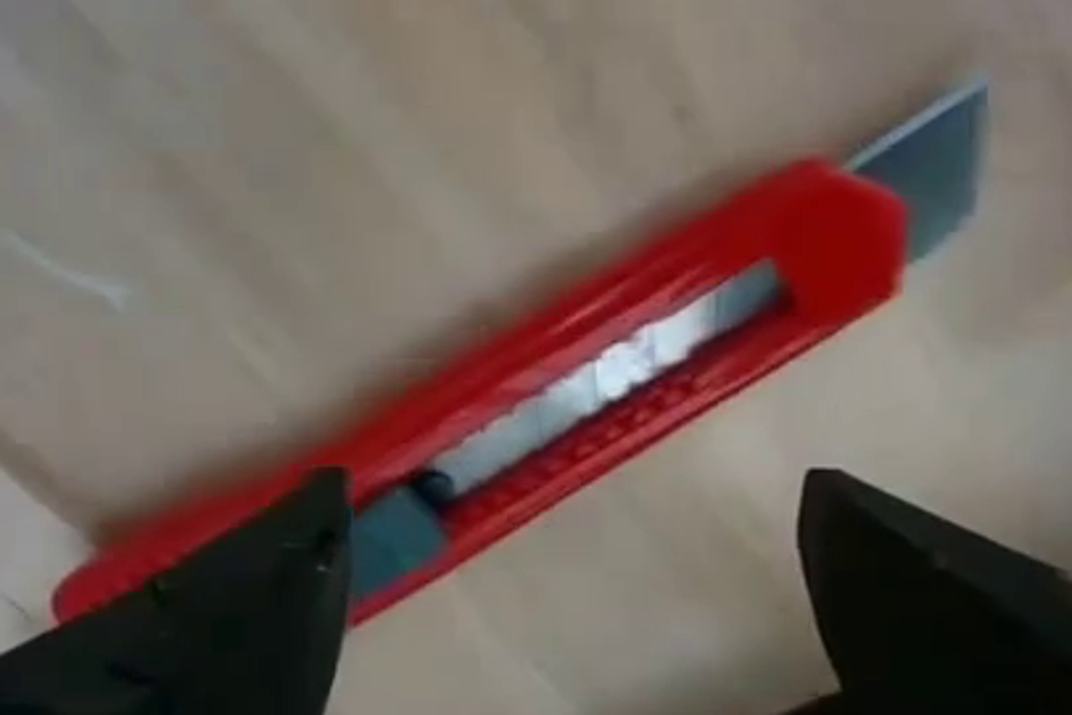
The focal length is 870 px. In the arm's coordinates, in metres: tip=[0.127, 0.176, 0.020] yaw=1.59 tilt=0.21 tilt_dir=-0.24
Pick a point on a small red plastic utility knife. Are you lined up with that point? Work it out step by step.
Small red plastic utility knife: at (524, 423)
Going straight down, the gripper lands at: (594, 381)
Error right in the picture ≈ -0.010 m
Error up in the picture ≈ -0.009 m
Picture right, in the arm's axes = (cos(yaw), sin(yaw)) = (cos(1.59), sin(1.59)) = (-0.019, 1.000)
Picture up, in the arm's axes = (-sin(yaw), cos(yaw)) = (-1.000, -0.019)
Move = error right × picture right + error up × picture up = -0.010 × (-0.019, 1.000) + (-0.009) × (-1.000, -0.019) = (0.009, -0.010) m
Goal = tip + move = (0.127, 0.176) + (0.009, -0.010) = (0.136, 0.166) m
Distance to move = √(0.009² + (-0.010)²) = 0.013 m
Lined up (within 0.02 m)? 0.013 < 0.02, so yes
